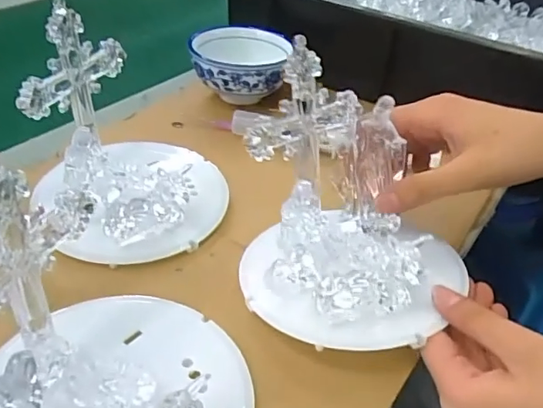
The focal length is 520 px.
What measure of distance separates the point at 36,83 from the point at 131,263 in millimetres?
119

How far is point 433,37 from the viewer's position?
0.45 metres

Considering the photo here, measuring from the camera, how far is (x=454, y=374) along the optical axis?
9.55 inches

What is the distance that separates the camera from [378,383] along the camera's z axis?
0.877 ft

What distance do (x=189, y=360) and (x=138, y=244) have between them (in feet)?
0.30

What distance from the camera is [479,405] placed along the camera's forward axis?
230mm

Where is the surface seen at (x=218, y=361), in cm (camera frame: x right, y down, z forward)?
(-2.7, 8.0, 26.7)

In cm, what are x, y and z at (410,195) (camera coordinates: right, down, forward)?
(8.3, -0.5, 31.1)

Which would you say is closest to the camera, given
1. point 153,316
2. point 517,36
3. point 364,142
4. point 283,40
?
point 153,316

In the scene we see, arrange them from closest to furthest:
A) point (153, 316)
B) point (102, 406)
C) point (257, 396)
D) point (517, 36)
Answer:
1. point (102, 406)
2. point (257, 396)
3. point (153, 316)
4. point (517, 36)

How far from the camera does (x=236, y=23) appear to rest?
0.54 meters

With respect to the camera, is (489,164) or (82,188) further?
(82,188)

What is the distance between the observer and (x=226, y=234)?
353mm

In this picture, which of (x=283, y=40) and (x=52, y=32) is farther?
(x=283, y=40)

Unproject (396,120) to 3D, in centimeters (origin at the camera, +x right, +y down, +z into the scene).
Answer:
(7.5, -5.0, 31.6)

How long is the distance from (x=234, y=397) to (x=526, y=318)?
1044mm

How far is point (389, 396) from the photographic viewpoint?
26.3 centimetres

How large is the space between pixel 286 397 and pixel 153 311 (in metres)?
0.09

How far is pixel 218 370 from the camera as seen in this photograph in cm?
26.3

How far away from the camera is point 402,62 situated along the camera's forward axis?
0.47 m

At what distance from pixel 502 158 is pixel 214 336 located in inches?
7.41

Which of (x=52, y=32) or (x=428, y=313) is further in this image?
(x=52, y=32)

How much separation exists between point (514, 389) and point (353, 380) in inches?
2.99
